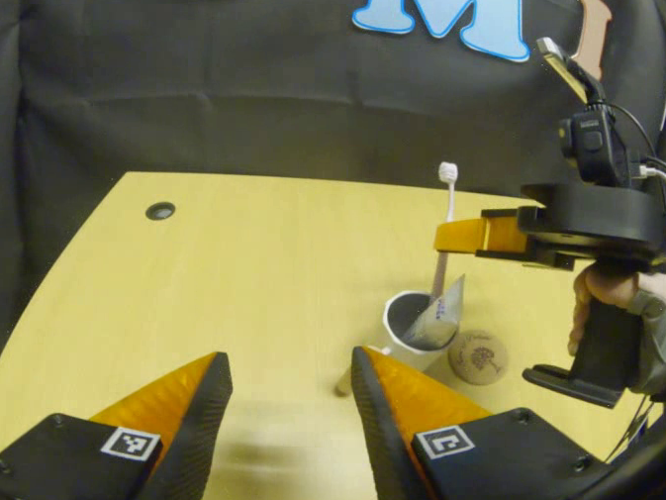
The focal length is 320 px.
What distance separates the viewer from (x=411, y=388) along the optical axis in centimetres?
11.3

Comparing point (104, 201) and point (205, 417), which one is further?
point (104, 201)

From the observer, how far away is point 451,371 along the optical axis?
0.352m

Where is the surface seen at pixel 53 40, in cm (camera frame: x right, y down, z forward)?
(-59.9, -52.2, 31.8)

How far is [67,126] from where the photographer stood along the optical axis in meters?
0.484

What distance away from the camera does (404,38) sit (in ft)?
1.572

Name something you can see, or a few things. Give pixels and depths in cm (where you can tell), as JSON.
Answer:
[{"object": "coaster", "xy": [477, 356], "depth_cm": 37.0}, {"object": "toothpaste", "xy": [438, 320]}, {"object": "desktop", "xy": [243, 277], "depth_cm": 42.2}]

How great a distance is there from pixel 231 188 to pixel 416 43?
52.0cm

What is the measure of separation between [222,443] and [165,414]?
0.725 feet

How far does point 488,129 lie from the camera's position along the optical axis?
2.073ft

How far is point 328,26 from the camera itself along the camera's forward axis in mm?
451

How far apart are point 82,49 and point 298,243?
67.0 cm

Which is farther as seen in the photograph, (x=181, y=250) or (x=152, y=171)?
(x=152, y=171)

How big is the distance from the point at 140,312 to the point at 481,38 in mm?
841

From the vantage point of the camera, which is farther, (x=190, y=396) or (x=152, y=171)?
(x=152, y=171)

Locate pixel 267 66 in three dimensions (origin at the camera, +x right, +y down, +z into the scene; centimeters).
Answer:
(-11.3, -39.8, 49.8)

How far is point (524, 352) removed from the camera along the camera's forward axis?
38.0 centimetres

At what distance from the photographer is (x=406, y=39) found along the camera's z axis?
48.1cm
